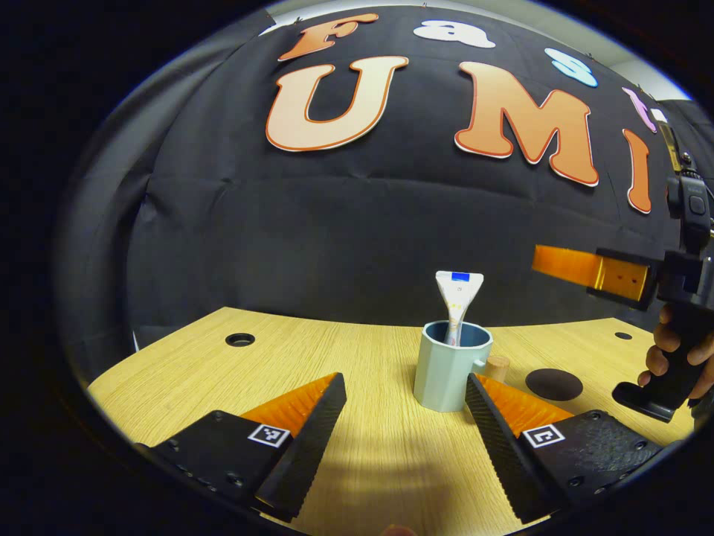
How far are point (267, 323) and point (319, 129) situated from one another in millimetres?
479

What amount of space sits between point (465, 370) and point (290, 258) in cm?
40.8

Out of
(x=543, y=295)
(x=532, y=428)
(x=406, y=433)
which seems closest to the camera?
(x=532, y=428)

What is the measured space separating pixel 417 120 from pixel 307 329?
528 mm

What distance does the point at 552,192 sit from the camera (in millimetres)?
362

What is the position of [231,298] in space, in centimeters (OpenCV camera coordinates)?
(-33.0, 8.7, 55.5)

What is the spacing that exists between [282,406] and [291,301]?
17.45 inches

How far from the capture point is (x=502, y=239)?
41.7 cm

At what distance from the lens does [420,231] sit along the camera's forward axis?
0.439 m

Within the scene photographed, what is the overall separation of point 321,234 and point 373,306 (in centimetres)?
20.1

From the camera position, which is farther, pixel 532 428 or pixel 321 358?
pixel 321 358

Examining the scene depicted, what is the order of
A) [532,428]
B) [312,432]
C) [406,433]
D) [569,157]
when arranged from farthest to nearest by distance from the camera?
[569,157] → [406,433] → [312,432] → [532,428]

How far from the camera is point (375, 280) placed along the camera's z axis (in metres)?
0.480

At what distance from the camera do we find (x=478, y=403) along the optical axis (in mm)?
97

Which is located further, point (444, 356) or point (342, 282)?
point (342, 282)

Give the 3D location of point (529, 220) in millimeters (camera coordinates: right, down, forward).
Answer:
(356, -118, 393)

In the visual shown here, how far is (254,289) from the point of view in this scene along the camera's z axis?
0.533 metres

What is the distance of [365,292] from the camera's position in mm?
492

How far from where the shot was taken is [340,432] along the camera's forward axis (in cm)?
20.4

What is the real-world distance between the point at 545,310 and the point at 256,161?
0.804 meters

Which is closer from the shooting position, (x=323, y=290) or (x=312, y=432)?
(x=312, y=432)

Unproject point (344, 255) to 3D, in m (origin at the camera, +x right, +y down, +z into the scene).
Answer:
(-0.025, -0.028, 0.474)

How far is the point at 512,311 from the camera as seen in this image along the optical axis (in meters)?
0.461
